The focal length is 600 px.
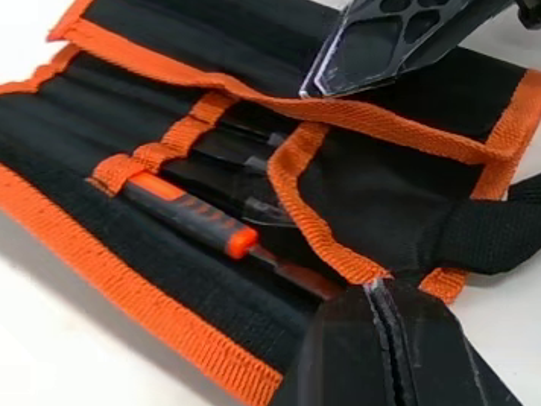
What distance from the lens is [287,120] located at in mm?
184

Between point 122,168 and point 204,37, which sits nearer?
point 122,168

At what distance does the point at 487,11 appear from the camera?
0.544 feet

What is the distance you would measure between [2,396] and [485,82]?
0.156m

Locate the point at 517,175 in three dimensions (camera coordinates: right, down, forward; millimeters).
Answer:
(72, -8, 171)

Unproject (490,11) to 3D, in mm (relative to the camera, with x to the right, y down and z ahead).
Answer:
(62, -54, 167)

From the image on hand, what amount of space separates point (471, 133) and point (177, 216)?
86mm

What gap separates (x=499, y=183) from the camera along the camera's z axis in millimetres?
163

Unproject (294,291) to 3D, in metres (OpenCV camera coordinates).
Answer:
(0.006, 0.022, 0.148)

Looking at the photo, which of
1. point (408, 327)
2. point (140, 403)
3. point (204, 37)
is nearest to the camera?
point (408, 327)

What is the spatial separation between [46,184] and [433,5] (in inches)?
4.54

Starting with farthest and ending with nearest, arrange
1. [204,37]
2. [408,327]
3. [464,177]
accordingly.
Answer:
1. [204,37]
2. [464,177]
3. [408,327]

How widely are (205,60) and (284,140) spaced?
46 millimetres

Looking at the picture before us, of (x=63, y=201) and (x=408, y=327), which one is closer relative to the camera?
(x=408, y=327)

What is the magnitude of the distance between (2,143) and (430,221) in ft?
0.390

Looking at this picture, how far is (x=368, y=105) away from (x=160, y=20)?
88 millimetres

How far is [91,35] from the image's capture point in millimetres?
213

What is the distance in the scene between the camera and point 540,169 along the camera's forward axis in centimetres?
17.1

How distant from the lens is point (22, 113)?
0.190 metres

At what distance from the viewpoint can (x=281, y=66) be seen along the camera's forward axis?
7.70 inches

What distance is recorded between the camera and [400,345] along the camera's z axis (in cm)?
7.1

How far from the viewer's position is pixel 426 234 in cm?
15.5

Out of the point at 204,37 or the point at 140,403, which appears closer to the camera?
the point at 140,403
